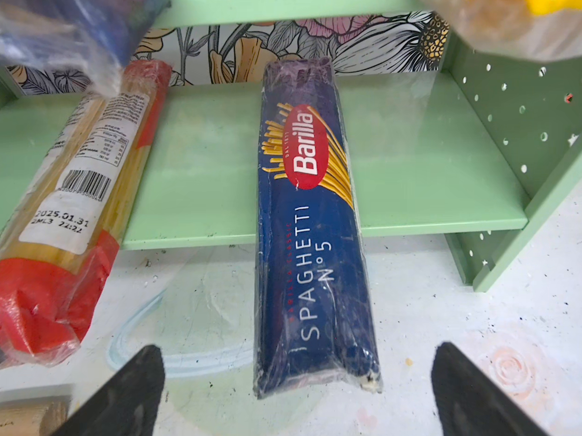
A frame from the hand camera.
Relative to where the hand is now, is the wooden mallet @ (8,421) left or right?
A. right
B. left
B.

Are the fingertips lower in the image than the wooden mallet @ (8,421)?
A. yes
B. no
B.

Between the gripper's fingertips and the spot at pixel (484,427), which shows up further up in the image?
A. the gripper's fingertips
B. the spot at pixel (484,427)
A.

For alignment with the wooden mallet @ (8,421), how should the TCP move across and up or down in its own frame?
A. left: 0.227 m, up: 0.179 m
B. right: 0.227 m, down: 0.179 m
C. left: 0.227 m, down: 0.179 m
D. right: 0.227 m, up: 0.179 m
C.

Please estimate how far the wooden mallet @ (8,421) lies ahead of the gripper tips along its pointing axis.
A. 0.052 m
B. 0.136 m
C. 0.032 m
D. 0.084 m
D.

